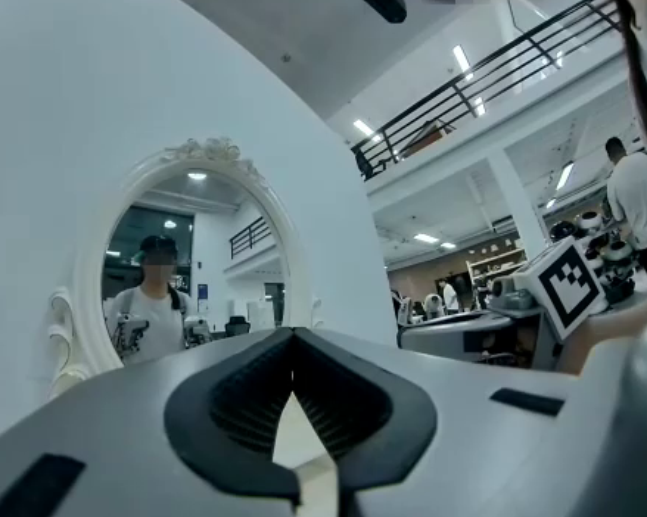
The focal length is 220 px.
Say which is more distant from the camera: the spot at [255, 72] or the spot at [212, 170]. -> the spot at [255, 72]
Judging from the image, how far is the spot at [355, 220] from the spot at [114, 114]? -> 101.6 centimeters
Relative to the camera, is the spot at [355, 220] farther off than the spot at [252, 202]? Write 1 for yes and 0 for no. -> 1
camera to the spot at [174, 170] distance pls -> 42.8 centimeters
